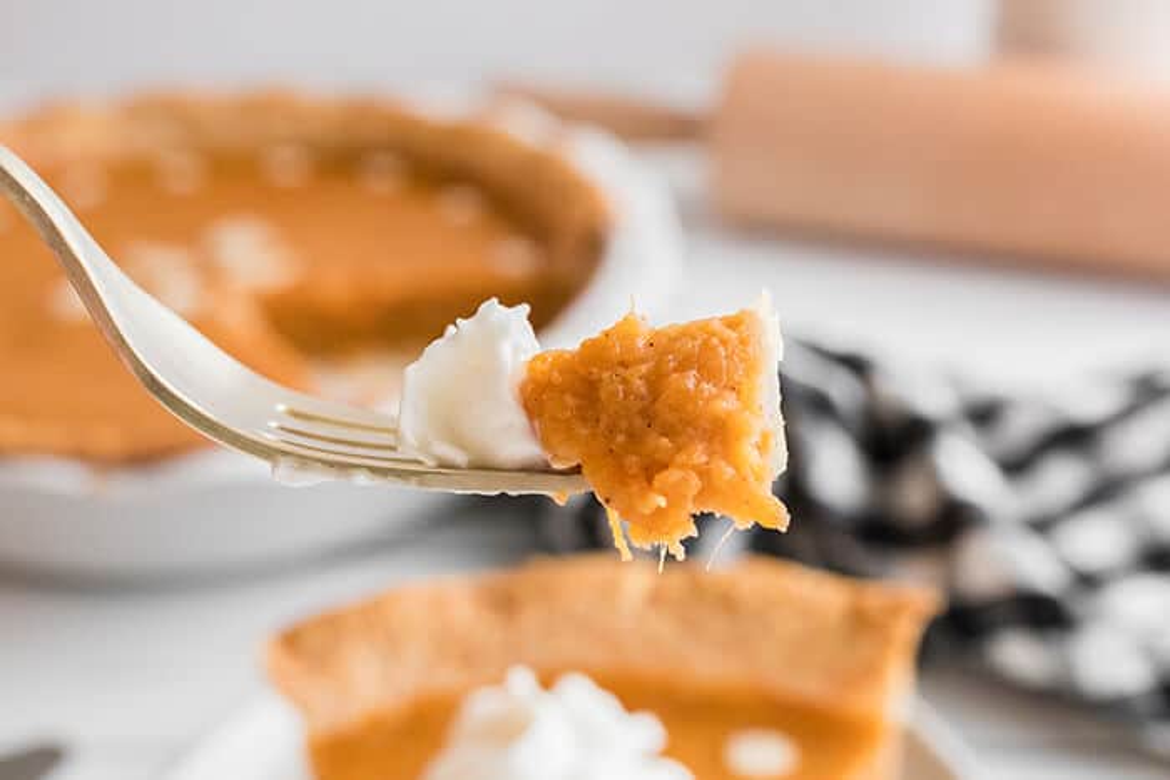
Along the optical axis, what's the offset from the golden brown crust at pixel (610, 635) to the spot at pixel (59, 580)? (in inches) The spot at pixel (59, 580) is farther by 2.8 inches.
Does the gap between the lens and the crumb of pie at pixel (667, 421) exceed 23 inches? no
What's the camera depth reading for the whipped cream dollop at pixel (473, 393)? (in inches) Its depth is about 13.4 inches.
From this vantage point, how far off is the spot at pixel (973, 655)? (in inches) About 19.0 inches.
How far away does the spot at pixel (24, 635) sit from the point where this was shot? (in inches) The spot at pixel (24, 635) sits about 20.1 inches away.
